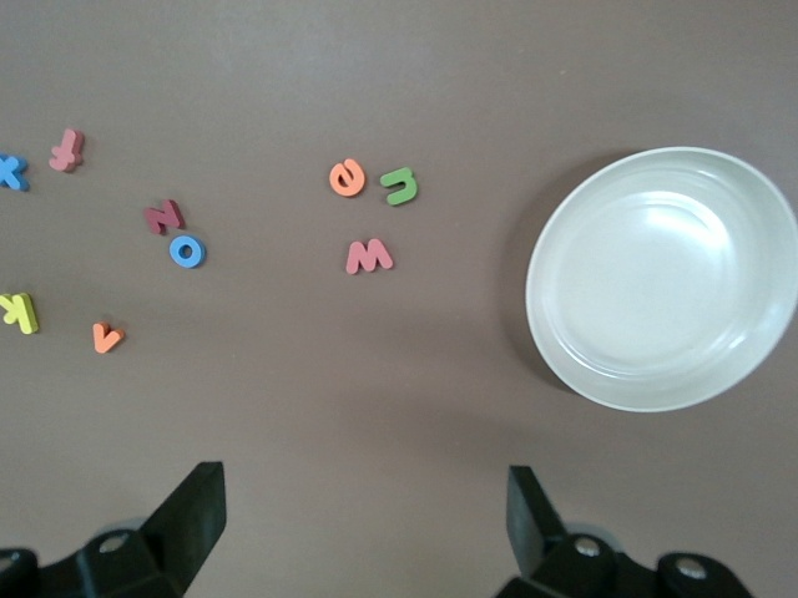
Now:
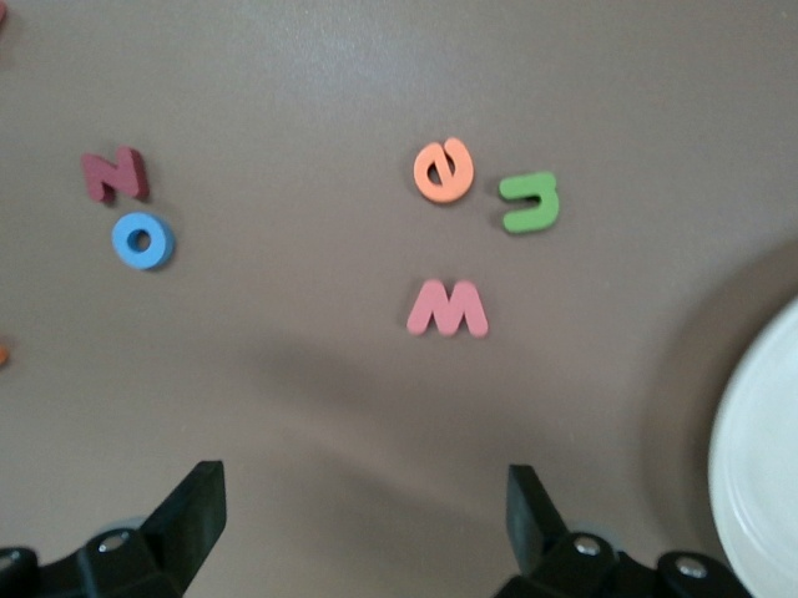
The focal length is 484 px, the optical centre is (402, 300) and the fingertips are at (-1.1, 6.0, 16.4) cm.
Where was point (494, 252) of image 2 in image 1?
[387, 218]
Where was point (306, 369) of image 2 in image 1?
[295, 307]
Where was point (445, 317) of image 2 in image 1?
[367, 261]
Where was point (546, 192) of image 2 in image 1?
[407, 178]
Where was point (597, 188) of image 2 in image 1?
[438, 169]
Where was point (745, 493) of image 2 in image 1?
[563, 331]
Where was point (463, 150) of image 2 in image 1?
[355, 164]
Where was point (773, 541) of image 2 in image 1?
[587, 355]
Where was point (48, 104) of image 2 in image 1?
[116, 183]
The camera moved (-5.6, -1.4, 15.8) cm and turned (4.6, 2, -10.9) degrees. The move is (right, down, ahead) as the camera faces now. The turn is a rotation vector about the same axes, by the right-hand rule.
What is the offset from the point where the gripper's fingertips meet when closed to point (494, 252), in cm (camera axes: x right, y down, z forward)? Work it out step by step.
Same point in image 1: (387, 218)
Lens distortion: small
With the camera's turn undone = (387, 218) rotated by (-4.6, -2, 10.9) degrees = (382, 254)
Shift in x = 382 - 494 = -112 px
Pixels from centre = 382 - 402 = -20 px
Depth = (focal length · move right - pixels from centre · move ahead) / shift = (484 · (-5.6) - (-20) · 15.8) / (-112) = (-2710.4 - (-316)) / (-112) = -2394.4 / (-112) = 21.4 cm
Right of the camera = (x - centre x) · depth / focal length = (494 - 402) · 21.4 / 484 = 4.1 cm
Down from the camera = (y - centre y) · depth / focal length = (252 - 300) · 21.4 / 484 = -2.1 cm
Offset = (right, down, depth) - fingertips = (4.1, -2.1, 21.4) - (-1.1, 6.0, 16.4) = (5.2, -8.1, 5.0) cm
Would closing now pinch that exact spot? no
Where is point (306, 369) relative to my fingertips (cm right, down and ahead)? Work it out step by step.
Same point in image 1: (295, 307)
Lens distortion: small
With the camera's turn undone = (295, 307) rotated by (-4.6, -2, 10.9) degrees = (274, 324)
Shift in y = 324 - 369 = -45 px
Pixels from centre = 324 - 300 = 24 px
Depth = (focal length · move down - pixels from centre · move ahead) / shift = (484 · (-1.4) - 24 · 15.8) / (-45) = (-677.6 - 379.2) / (-45) = -1056.8 / (-45) = 23.5 cm
Right of the camera = (x - centre x) · depth / focal length = (306 - 402) · 23.5 / 484 = -4.7 cm
Down from the camera = (y - centre y) · depth / focal length = (369 - 300) · 23.5 / 484 = 3.4 cm
Offset = (right, down, depth) - fingertips = (-4.7, 3.4, 23.5) - (-1.1, 6.0, 16.4) = (-3.6, -2.6, 7.1) cm
Would closing now pinch that exact spot? no
